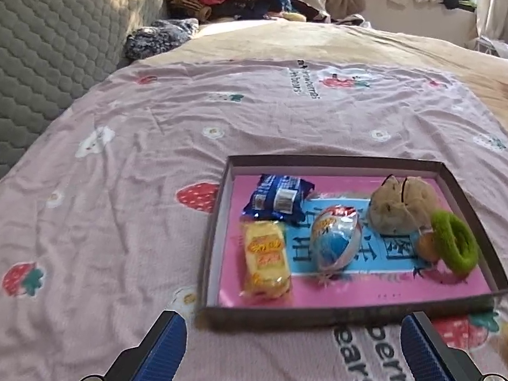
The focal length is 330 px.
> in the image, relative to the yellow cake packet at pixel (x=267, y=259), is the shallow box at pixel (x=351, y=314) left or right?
Right
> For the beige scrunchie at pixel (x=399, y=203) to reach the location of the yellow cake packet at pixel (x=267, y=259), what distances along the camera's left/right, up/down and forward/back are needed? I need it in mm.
143 mm to the left, 57 mm down, 53 mm back
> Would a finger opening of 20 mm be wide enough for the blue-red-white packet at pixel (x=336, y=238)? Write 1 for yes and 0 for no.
0
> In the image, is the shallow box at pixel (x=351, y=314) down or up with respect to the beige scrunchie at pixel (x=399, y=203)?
Down
